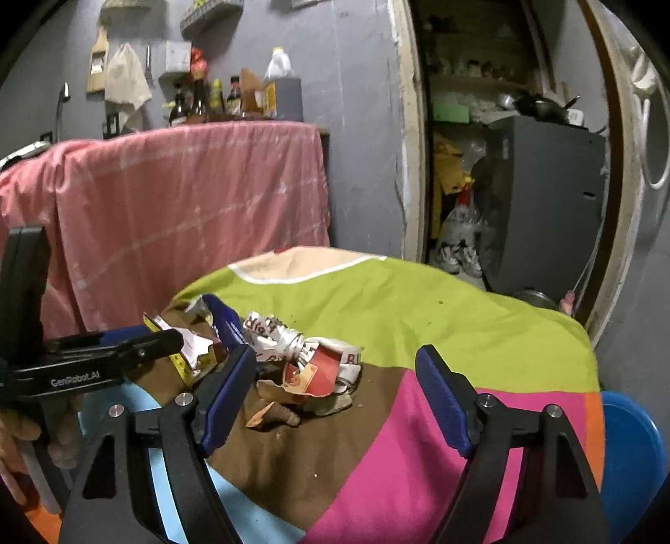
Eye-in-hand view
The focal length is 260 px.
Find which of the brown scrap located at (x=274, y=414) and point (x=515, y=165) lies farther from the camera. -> I'd go with point (x=515, y=165).
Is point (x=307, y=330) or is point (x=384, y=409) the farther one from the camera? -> It would be point (x=307, y=330).
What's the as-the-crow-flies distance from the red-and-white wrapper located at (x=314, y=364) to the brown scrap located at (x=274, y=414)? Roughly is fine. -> About 5 centimeters, straight-line.
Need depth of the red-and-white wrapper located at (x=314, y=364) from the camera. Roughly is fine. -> About 17 centimeters.
